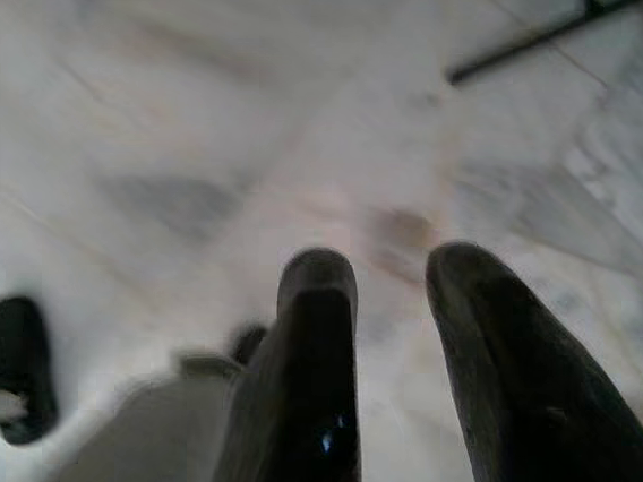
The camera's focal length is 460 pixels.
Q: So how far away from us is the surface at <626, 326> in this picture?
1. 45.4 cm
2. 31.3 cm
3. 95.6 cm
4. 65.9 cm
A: 4. 65.9 cm
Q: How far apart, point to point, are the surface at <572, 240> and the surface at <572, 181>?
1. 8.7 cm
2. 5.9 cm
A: 1. 8.7 cm
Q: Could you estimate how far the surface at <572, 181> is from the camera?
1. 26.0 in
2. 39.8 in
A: 1. 26.0 in
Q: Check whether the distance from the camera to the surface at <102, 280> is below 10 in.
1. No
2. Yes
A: 1. No
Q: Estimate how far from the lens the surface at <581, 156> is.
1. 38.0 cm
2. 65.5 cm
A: 2. 65.5 cm
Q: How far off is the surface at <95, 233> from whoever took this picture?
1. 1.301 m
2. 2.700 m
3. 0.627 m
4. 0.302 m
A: 3. 0.627 m
